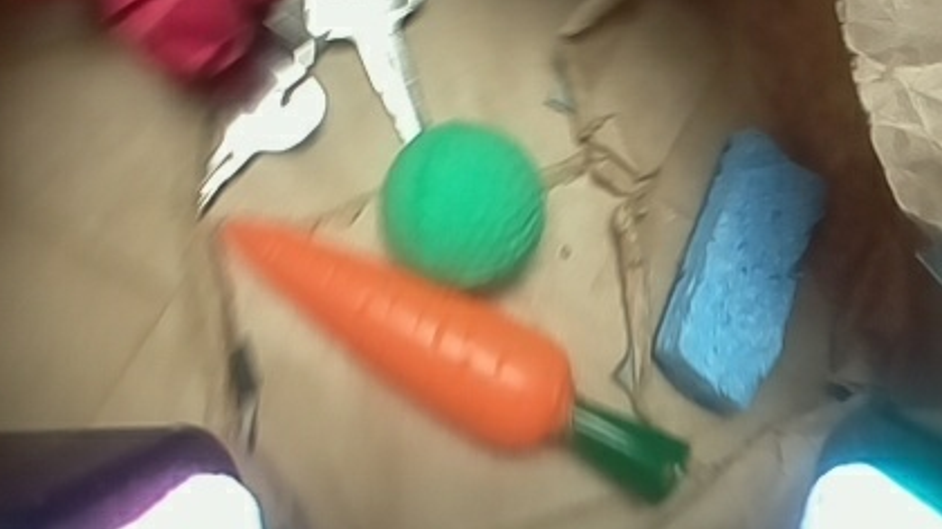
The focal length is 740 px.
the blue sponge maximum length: 70 millimeters
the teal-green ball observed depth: 175 millimeters
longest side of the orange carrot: 103 millimeters
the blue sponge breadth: 30 millimeters
